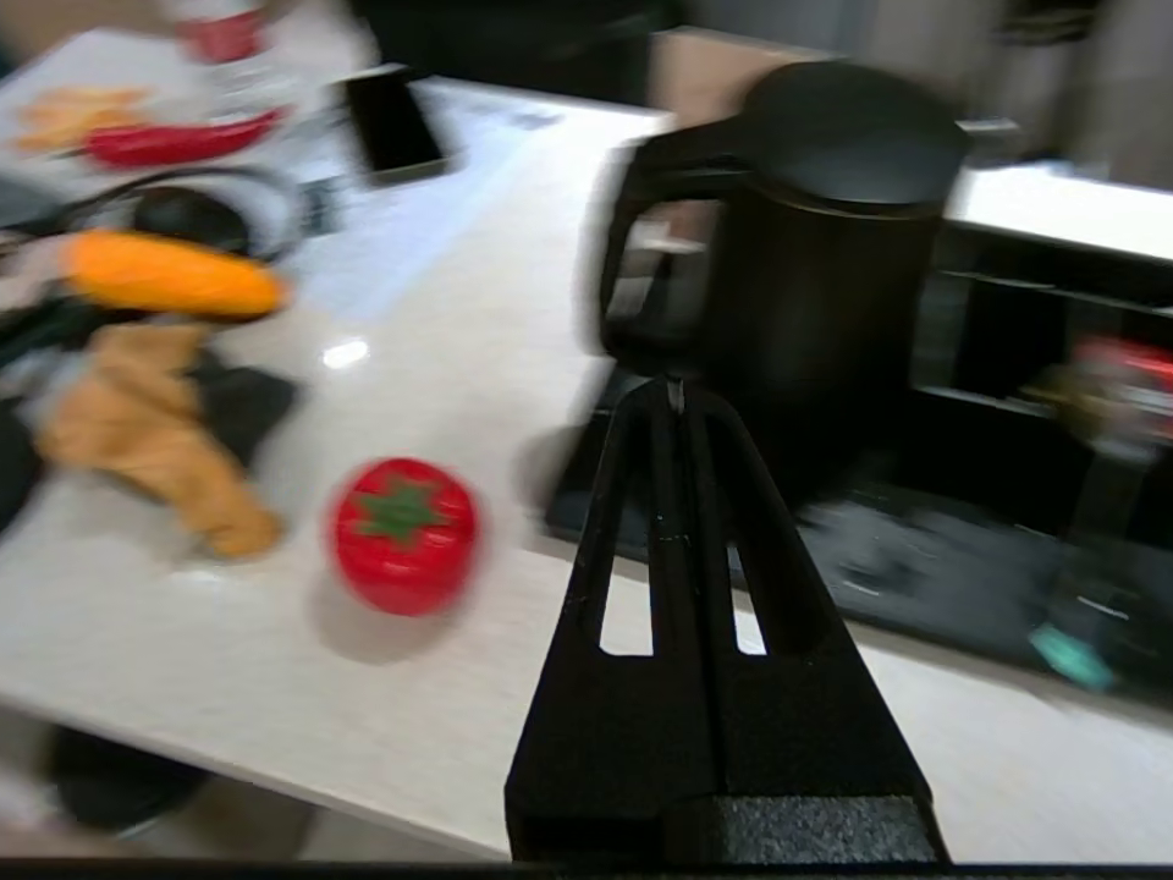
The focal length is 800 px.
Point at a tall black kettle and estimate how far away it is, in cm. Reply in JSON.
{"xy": [825, 169], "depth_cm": 32.5}
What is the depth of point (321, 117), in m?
0.693
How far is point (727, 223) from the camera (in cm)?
35.5
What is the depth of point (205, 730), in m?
0.376
